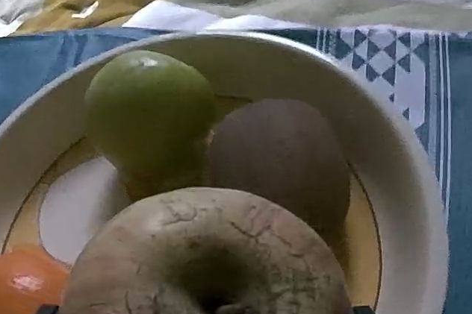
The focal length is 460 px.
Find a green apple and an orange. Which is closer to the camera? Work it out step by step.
Green apple: at (149, 111), depth ≈ 16.6 cm
Orange: at (7, 305), depth ≈ 13.1 cm
Compare the depths: 13.1 < 16.6
Closer to the camera: orange
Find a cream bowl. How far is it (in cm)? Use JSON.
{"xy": [418, 178], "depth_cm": 13.9}
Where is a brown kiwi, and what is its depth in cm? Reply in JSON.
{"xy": [280, 156], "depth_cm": 15.0}
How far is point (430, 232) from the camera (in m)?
0.129
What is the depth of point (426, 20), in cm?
47.1
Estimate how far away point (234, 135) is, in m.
0.161
